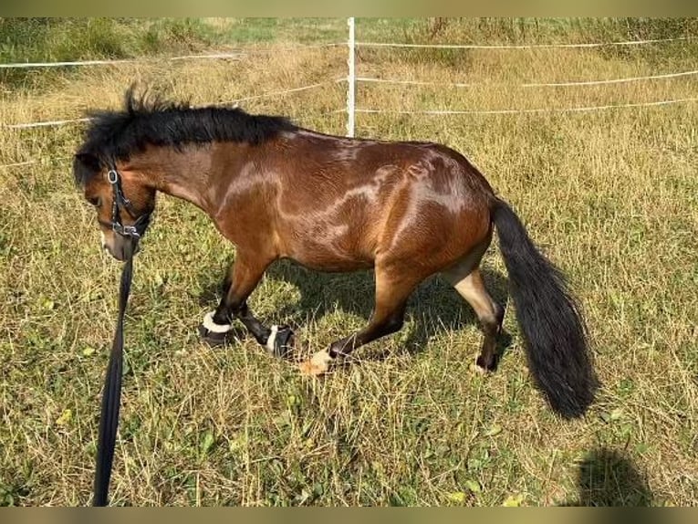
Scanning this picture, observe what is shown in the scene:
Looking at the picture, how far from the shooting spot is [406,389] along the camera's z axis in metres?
3.93

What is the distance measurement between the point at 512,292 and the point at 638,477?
116cm

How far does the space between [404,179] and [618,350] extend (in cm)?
192

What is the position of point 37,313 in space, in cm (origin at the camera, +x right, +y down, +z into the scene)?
(-215, 36, 460)

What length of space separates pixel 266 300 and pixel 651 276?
9.86 ft

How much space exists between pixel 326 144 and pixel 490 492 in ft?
6.86

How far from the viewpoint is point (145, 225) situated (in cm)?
395

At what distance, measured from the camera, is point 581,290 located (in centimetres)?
509

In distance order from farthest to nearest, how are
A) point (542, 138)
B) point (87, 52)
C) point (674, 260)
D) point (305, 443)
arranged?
point (87, 52)
point (542, 138)
point (674, 260)
point (305, 443)

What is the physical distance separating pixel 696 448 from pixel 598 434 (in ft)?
1.61

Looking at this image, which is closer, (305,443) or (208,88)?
(305,443)

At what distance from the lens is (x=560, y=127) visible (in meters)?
9.09

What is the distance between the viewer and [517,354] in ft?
14.4

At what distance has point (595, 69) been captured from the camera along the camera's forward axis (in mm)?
10987

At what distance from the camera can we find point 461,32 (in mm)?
12744

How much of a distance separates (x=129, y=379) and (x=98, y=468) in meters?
1.59

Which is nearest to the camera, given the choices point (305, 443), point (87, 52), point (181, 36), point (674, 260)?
point (305, 443)

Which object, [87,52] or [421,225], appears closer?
[421,225]

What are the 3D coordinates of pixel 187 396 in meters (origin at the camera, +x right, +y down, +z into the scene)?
(-0.89, 0.74, 3.66)

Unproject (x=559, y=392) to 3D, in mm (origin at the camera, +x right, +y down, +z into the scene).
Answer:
(1179, 727, 3720)

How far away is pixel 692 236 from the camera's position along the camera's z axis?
6.05m

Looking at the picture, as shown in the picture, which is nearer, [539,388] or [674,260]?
[539,388]

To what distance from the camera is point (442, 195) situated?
362 cm
